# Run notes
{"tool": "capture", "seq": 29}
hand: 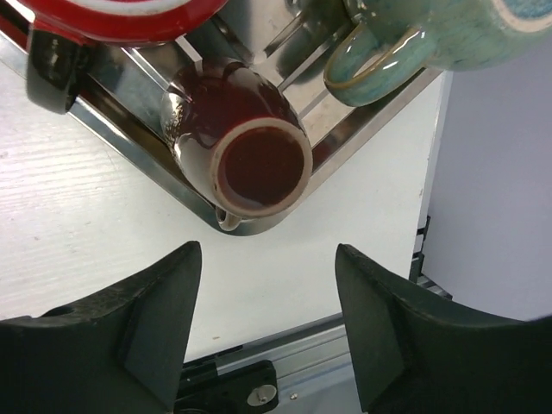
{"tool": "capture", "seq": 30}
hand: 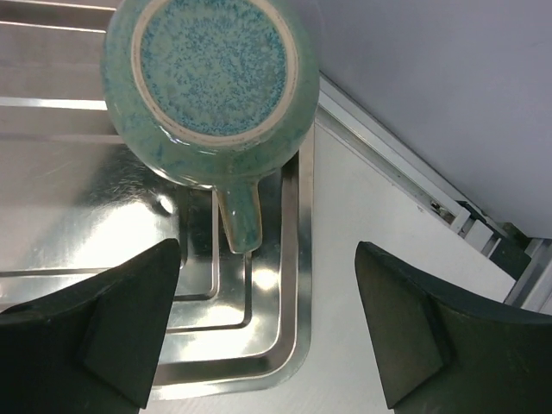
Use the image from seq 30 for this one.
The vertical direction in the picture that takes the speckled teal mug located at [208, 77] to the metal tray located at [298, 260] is down.
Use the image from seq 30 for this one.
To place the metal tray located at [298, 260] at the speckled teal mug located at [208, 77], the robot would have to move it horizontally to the left in the image.
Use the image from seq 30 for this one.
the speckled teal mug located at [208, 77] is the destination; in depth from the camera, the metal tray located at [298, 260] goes closer
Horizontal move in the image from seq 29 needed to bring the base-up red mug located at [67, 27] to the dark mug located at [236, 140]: right.
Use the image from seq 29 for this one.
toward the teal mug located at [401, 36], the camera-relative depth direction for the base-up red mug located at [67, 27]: farther
